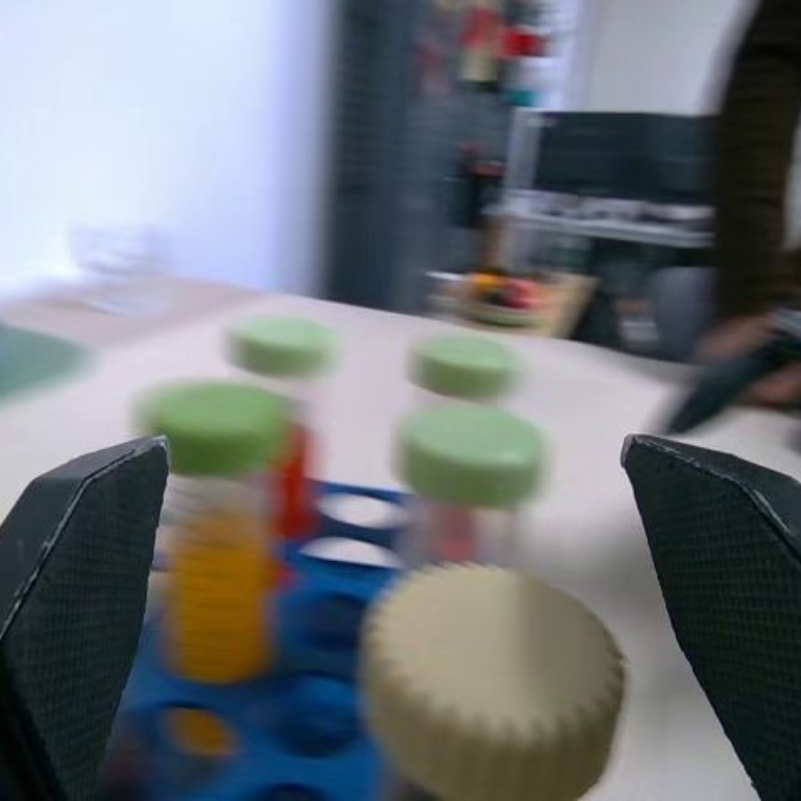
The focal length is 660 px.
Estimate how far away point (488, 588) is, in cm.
10.2
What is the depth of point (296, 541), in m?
0.24
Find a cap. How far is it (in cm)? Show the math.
Pixel: (464, 454)
Endpoints: (398, 447), (540, 463)
Size in the image = √((540 − 398)² + (463 − 447)²) = 143 px
Real size ≈ 3.3 cm
Distance from the camera = focal length × real size ÷ size in the image = 660 × 3.3 ÷ 143 = 15.2 cm
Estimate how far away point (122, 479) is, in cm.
8.3
